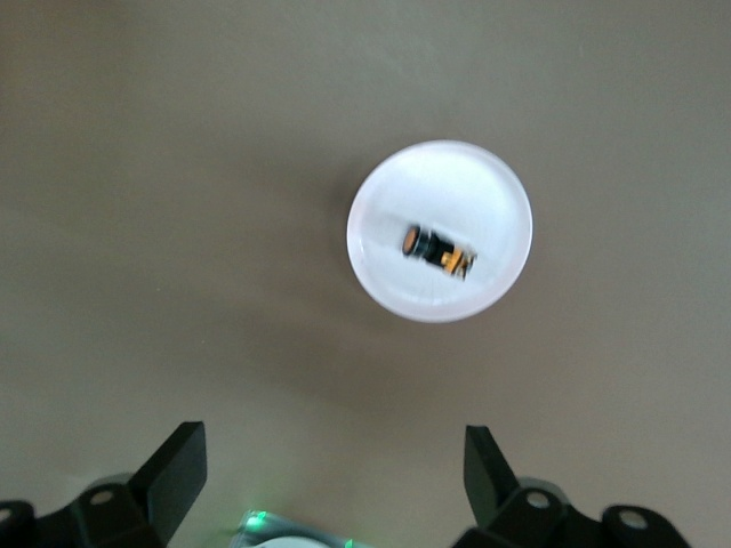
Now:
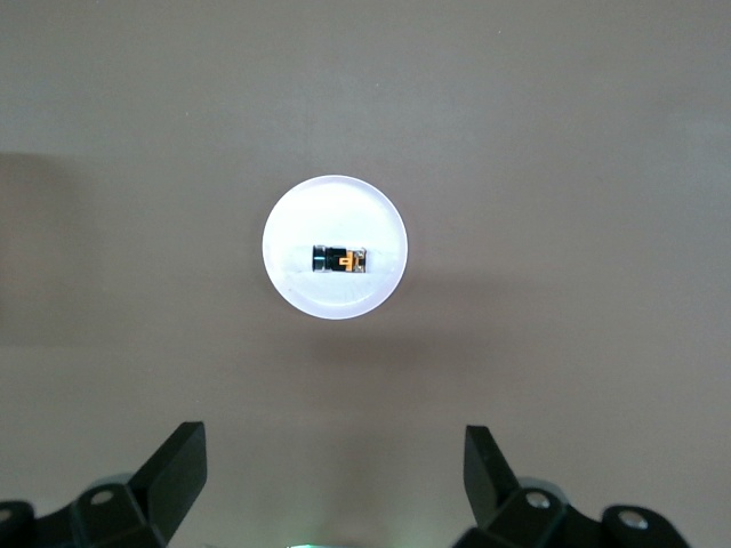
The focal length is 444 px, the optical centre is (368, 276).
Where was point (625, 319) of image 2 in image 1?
[702, 416]
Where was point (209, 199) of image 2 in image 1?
[305, 114]
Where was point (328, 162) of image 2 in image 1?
[473, 126]
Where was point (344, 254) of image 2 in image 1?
[450, 250]
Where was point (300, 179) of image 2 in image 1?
[431, 135]
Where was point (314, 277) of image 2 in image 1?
[396, 258]
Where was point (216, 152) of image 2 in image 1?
[337, 55]
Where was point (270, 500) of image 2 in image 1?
[248, 464]
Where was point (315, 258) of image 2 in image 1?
[417, 244]
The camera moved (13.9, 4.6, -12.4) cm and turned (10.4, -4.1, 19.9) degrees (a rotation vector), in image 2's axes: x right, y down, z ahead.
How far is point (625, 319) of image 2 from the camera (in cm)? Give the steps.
Match in image 1: (702, 416)
Lens distortion: small
Without the rotation = (702, 416) rotated by (-10.4, 4.1, -19.9) degrees = (821, 374)
Disparity in x = 821 - 625 = 196 px
Pixels from centre = 821 - 368 = 453 px
Depth = (focal length × move right - pixels from centre × move ahead) / disparity = (444 × 13.9 - 453 × (-12.4)) / 196 = (6171.6 - (-5617.2)) / 196 = 11788.8 / 196 = 60.1 cm
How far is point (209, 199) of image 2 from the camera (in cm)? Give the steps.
Match in image 1: (305, 114)
Lens distortion: small
Without the rotation = (305, 114) rotated by (-10.4, 4.1, -19.9) degrees = (303, 224)
Disparity in x = 303 - 209 = 94 px
Pixels from centre = 303 - 368 = -65 px
Depth = (focal length × move right - pixels from centre × move ahead) / disparity = (444 × 13.9 - (-65) × (-12.4)) / 94 = (6171.6 - 806) / 94 = 5365.6 / 94 = 57.1 cm
